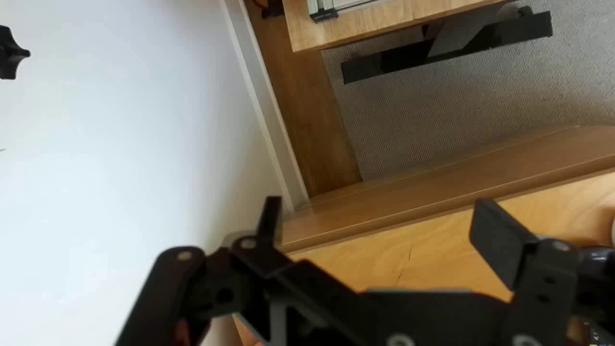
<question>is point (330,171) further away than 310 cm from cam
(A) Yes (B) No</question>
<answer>(B) No</answer>
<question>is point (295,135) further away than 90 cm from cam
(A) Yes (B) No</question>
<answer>(A) Yes</answer>
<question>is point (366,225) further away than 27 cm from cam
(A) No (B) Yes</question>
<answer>(B) Yes</answer>
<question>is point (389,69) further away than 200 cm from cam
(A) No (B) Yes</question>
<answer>(A) No</answer>
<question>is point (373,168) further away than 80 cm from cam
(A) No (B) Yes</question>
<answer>(B) Yes</answer>
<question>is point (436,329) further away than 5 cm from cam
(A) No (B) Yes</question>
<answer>(B) Yes</answer>
